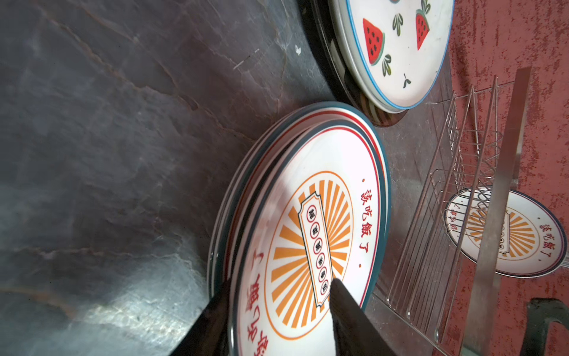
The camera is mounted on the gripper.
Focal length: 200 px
Give me the fingertip distance to the glossy round plate at (315, 234). Reply in plain English.
61 mm.
Is the gripper currently to the right of the watermelon-printed plate at (394, 35), so that it must move left? (Y/N)
N
Along the tool's pointing axis, how far past the tip is the watermelon-printed plate at (394, 35)? Reply in plain English.
Roughly 166 mm.
In the end effector's frame, what's the up/down move from the current aim to the watermelon-printed plate at (394, 35)? Reply in plain English.
About 115 mm up.
